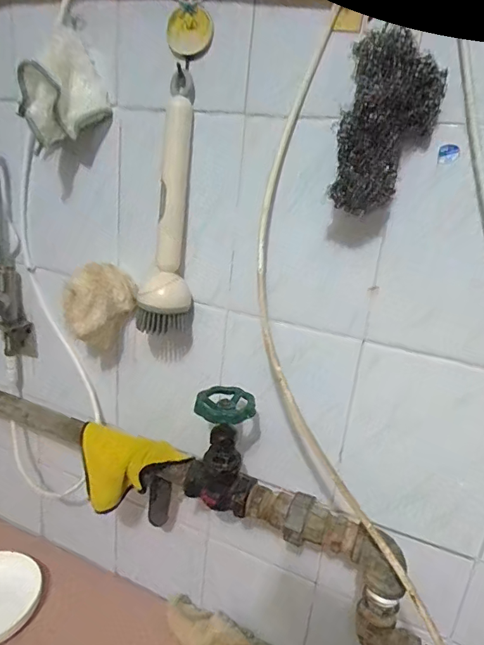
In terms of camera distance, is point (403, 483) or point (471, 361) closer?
point (471, 361)

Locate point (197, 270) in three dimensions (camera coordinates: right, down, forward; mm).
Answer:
(-50, -58, 507)

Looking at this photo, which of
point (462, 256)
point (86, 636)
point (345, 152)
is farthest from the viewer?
point (86, 636)

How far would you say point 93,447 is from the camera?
21.33 inches

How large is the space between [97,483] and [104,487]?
0.01 m

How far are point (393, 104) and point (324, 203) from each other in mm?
109

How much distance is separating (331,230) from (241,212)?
10.1cm

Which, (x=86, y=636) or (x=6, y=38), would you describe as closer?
(x=6, y=38)

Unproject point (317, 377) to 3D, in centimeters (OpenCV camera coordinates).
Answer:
(8.1, 6.0, 48.3)

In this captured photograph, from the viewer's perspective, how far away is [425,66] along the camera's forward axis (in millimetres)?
338

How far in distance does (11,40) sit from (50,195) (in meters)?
0.19

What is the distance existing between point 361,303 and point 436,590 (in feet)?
1.06

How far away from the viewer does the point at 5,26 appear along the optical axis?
0.55 meters

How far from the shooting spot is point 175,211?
478 mm

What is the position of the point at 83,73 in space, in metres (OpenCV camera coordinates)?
(-0.173, -0.271, 0.488)

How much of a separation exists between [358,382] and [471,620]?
28.4 centimetres

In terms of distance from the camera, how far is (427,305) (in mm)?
420

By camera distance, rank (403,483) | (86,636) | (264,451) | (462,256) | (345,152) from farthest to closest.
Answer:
(86,636), (264,451), (403,483), (462,256), (345,152)

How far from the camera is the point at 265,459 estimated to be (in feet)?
1.74

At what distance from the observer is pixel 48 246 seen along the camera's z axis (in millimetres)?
611

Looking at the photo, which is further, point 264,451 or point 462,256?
point 264,451

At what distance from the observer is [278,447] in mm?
516

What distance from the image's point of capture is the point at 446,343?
1.378ft
